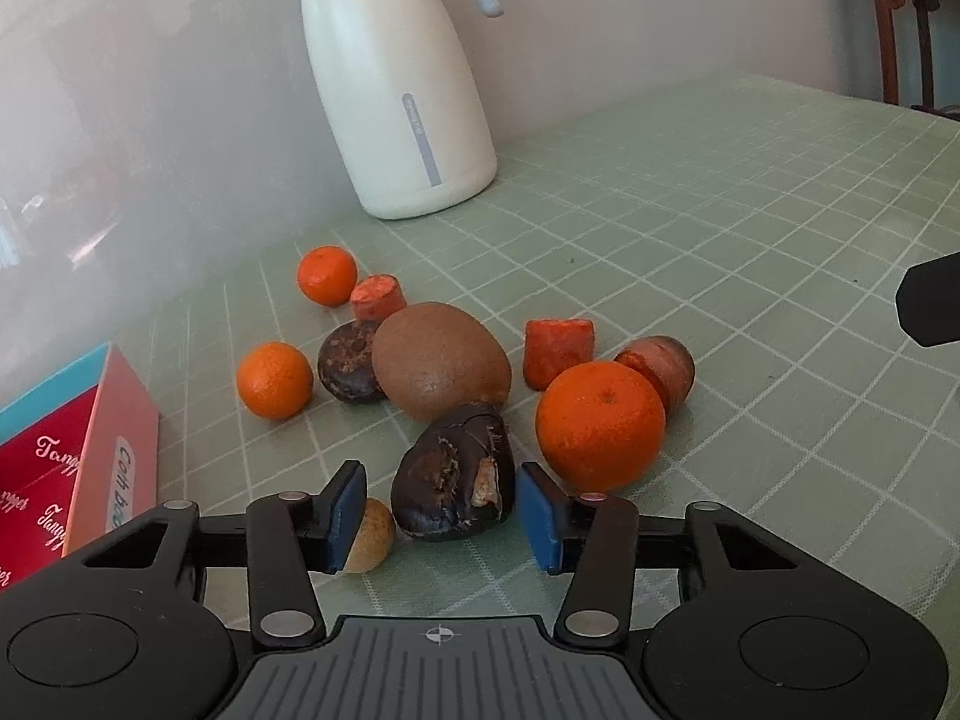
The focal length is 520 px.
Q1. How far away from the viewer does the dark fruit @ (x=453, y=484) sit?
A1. 15.4 cm.

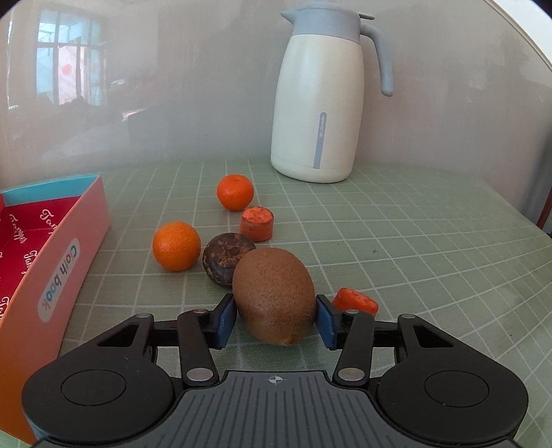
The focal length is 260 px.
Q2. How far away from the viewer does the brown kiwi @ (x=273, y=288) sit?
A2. 12.5 cm.

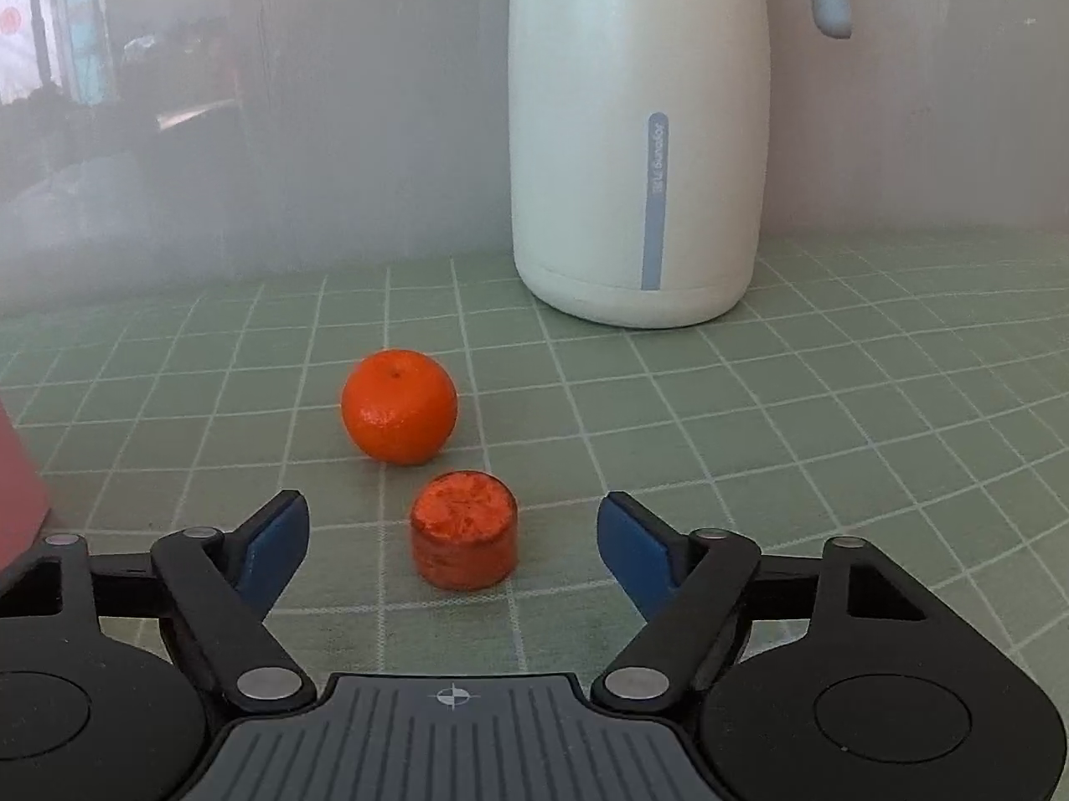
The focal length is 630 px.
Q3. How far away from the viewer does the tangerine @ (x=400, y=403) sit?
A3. 20.0 cm.

